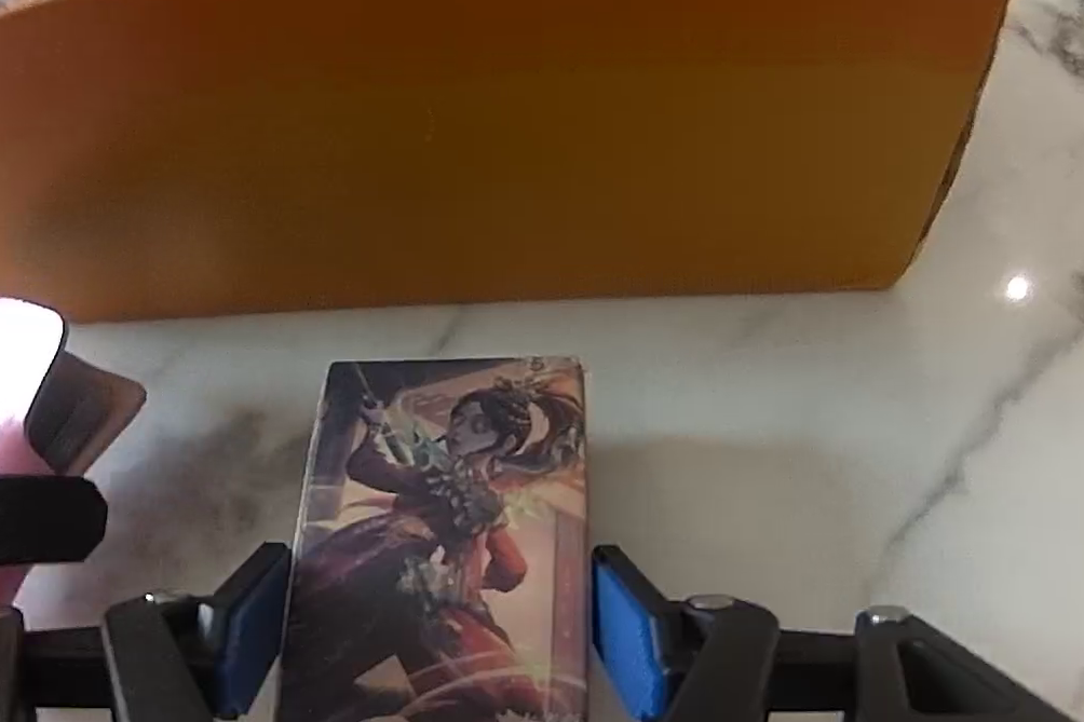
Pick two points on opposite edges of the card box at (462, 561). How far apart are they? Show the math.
Physical span ≈ 5.1 cm
Edges: (293, 559), (588, 564)
Span in the image = sqrt((588 - 293)^2 + (564 - 559)^2) = 295 px
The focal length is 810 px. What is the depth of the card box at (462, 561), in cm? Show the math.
Depth = focal length * physical span / span in the image = 810 * 5.1 / 295 = 14.0 cm
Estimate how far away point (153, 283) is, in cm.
22.1
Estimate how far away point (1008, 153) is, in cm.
22.1
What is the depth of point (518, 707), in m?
0.120
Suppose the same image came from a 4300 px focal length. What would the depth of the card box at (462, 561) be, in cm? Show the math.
Depth = focal length * physical span / span in the image = 4300 * 5.1 / 295 = 74.3 cm
